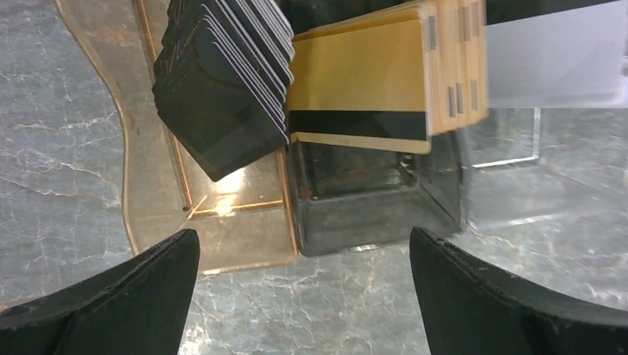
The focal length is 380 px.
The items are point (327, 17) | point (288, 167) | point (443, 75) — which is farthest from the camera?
point (288, 167)

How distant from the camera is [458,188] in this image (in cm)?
24.2

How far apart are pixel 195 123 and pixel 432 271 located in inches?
5.25

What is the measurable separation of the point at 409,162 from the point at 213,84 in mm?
129

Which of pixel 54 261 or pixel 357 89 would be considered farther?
pixel 54 261

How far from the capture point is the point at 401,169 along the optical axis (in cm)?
23.7

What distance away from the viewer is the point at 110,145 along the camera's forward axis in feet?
0.758

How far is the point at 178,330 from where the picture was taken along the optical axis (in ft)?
0.400

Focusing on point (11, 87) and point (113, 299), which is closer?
point (113, 299)

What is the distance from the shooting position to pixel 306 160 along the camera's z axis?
0.771ft

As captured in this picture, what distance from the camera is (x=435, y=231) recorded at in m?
0.250

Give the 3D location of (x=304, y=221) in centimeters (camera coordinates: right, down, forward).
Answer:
(-0.6, 2.9, 24.7)

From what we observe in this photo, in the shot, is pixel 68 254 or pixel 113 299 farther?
pixel 68 254

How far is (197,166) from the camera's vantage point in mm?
236

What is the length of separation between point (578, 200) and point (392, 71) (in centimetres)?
17.1

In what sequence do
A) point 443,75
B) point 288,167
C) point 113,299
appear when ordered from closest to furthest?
point 113,299 < point 443,75 < point 288,167

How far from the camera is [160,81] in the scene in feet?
0.674

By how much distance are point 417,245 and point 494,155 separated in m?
0.130

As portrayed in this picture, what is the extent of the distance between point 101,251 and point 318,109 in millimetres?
177

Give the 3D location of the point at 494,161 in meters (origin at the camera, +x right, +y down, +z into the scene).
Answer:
(0.113, -0.010, 0.238)

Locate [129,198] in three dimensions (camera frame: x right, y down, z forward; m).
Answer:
(-0.119, 0.014, 0.241)

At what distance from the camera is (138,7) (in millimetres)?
210

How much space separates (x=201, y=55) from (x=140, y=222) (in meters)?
0.136
